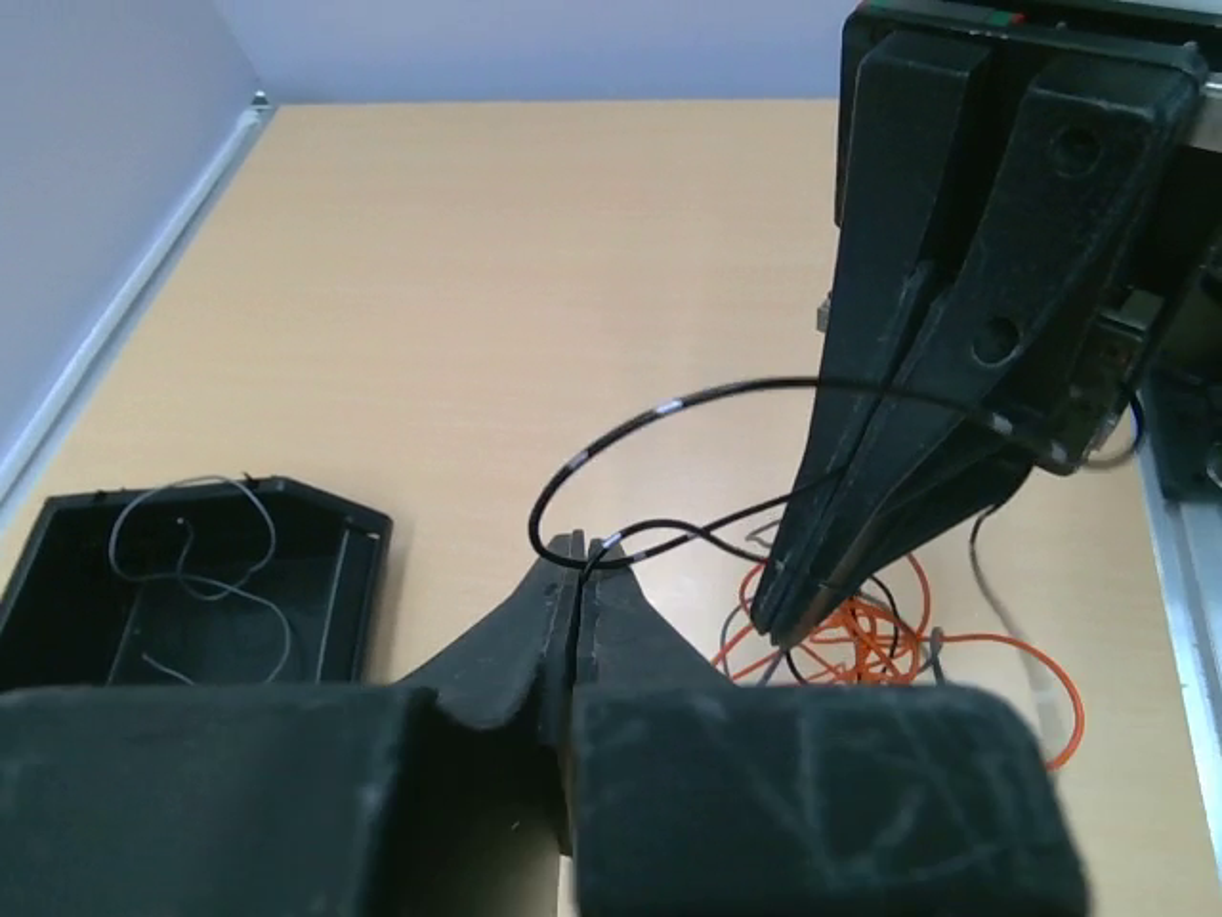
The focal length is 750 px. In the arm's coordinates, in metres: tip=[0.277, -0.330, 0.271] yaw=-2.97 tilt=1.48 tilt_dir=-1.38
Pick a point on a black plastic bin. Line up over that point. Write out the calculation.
Black plastic bin: pixel (79, 625)
Going straight down, the gripper lands at: (682, 796)
Offset right in the image ≈ -0.322 m
Offset up in the image ≈ 0.085 m
Image right, in the arm's axes = (cos(yaw), sin(yaw)) = (cos(-2.97), sin(-2.97)) = (-0.985, -0.171)
Image up, in the arm's axes = (-sin(yaw), cos(yaw)) = (0.171, -0.985)
Move = offset right × image right + offset up × image up = -0.322 × (-0.985, -0.171) + 0.085 × (0.171, -0.985) = (0.332, -0.029) m
New position = tip + move = (0.277, -0.330) + (0.332, -0.029) = (0.609, -0.359) m
Length of the move = √(0.332² + (-0.029)²) = 0.333 m
Already lined up (within 0.02 m)? 0.333 ≥ 0.02, so no
